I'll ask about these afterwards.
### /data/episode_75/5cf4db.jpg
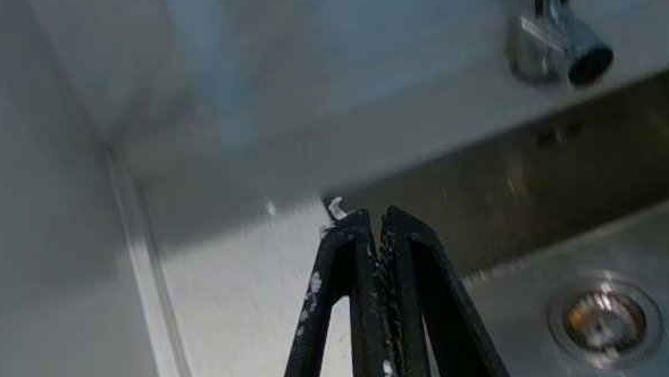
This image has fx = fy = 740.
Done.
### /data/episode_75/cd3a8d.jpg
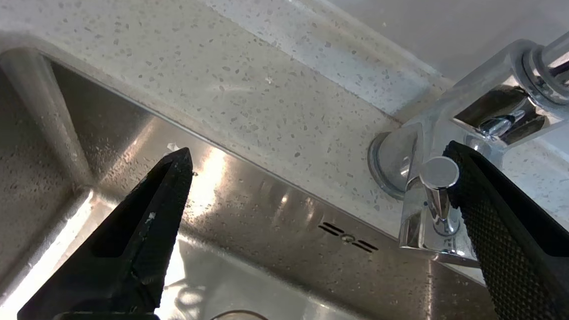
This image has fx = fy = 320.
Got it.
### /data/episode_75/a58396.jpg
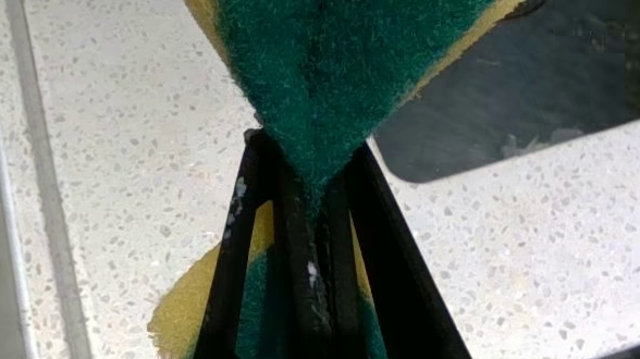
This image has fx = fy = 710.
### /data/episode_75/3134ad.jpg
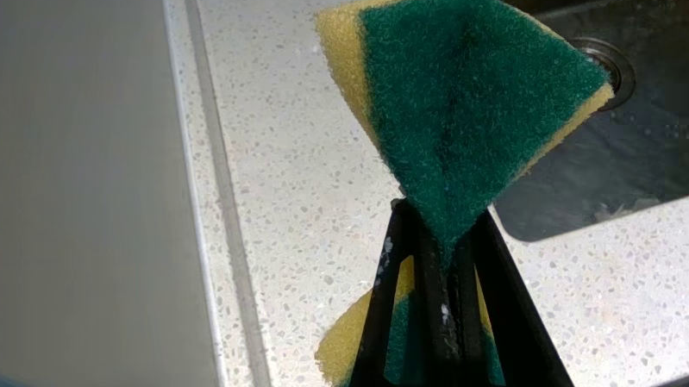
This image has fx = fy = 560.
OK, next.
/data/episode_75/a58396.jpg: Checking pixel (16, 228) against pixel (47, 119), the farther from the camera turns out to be pixel (47, 119).
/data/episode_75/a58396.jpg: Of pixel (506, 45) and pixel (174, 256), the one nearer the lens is pixel (174, 256).
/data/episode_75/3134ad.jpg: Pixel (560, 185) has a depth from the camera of 588 millimetres.
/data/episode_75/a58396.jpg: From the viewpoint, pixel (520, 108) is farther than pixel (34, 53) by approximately 287 millimetres.
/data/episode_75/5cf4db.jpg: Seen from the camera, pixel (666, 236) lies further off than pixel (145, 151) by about 173 millimetres.
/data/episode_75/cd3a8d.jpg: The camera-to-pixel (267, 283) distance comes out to 377 millimetres.
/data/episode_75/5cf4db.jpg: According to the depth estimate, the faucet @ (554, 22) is 677 millimetres from the camera.
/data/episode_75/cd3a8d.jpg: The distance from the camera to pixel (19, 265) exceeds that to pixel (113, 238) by 228 millimetres.
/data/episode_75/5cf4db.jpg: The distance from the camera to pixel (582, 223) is 828 millimetres.
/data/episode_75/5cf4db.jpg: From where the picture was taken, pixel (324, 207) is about 624 millimetres away.
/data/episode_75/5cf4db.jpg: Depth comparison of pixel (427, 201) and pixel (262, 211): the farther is pixel (427, 201).
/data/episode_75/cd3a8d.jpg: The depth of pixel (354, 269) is 286 millimetres.
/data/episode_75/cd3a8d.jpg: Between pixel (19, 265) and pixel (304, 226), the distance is 278 millimetres.
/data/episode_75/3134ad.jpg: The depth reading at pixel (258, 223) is 332 millimetres.
